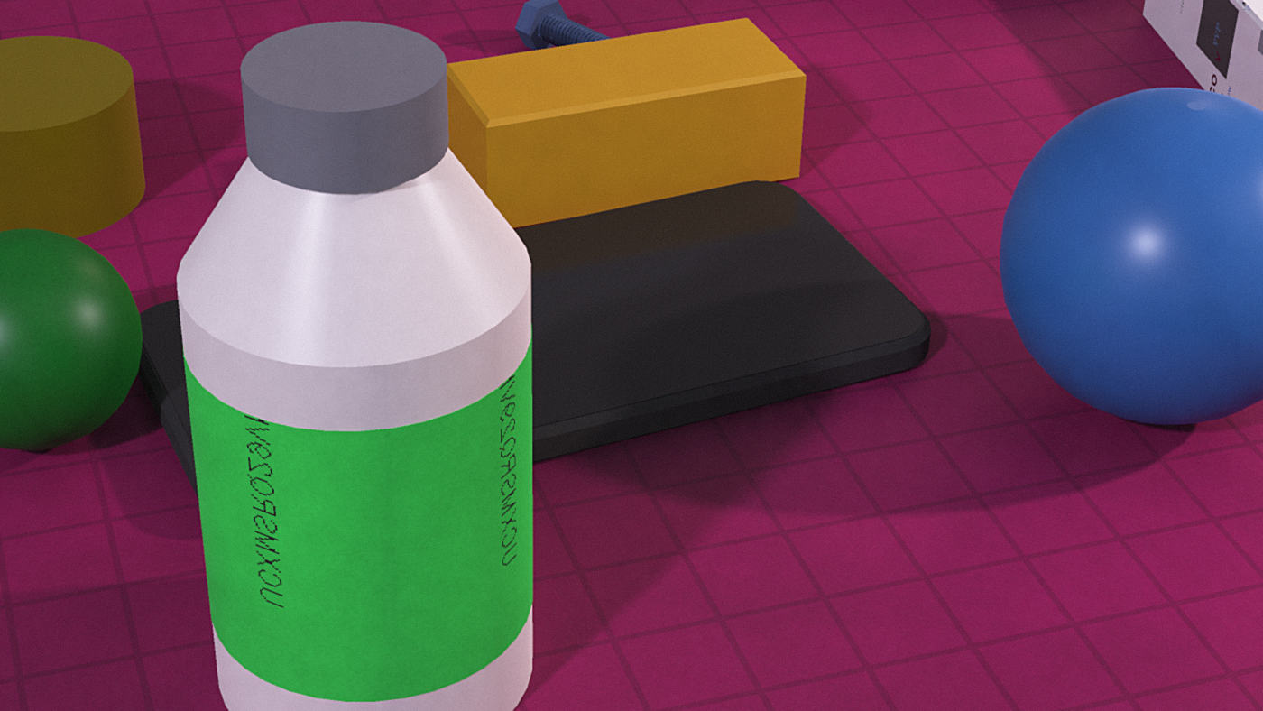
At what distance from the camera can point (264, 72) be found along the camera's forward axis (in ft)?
1.079

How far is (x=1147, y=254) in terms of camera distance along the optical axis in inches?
16.48

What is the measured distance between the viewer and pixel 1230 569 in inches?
16.56

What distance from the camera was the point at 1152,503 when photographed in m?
0.437

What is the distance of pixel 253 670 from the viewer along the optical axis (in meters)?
0.368

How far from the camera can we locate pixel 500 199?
20.19 inches

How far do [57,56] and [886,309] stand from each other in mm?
202

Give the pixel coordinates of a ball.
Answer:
[1144,256]

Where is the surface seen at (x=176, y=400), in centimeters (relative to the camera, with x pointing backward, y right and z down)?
(-44.5, -8.9, 0.9)

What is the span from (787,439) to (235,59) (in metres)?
0.214

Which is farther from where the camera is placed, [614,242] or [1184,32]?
[1184,32]

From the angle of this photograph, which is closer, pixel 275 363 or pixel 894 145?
pixel 275 363

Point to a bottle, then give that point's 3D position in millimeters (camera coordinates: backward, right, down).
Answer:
(360,393), at (-331, -40, 6)

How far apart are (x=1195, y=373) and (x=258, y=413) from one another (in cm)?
18.5

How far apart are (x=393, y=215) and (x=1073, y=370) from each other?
163 mm

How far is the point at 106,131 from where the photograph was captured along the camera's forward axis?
19.93 inches

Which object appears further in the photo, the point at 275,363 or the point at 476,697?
the point at 476,697

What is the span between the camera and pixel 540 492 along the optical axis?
0.436 m

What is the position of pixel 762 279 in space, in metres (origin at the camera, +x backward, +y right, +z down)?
(-0.488, 0.028, -0.016)
